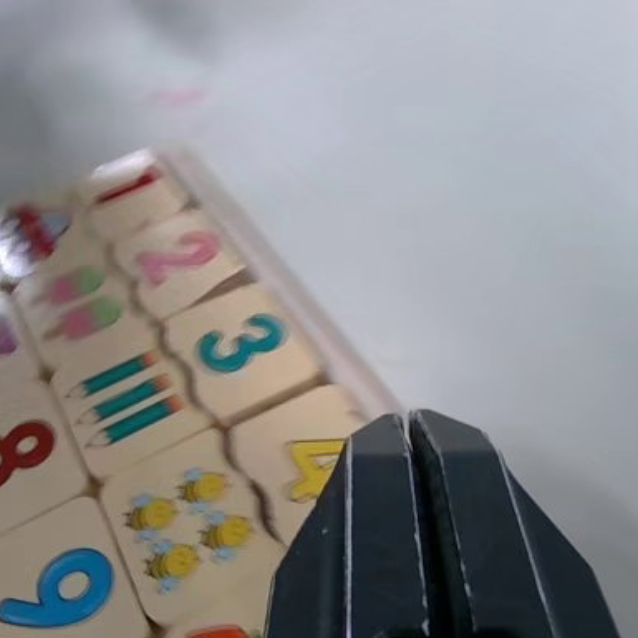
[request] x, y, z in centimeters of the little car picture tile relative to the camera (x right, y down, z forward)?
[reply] (-3.1, 2.3, 12.8)
